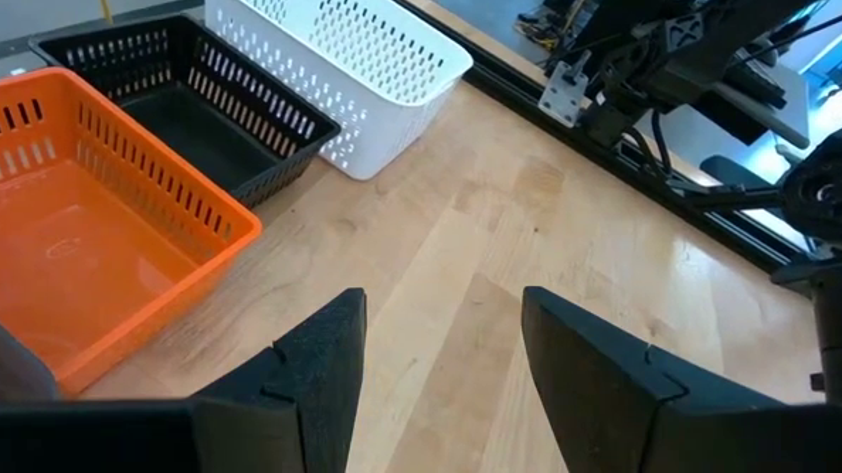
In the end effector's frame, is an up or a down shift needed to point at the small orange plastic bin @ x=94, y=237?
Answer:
down
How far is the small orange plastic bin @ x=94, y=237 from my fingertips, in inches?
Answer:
9.2
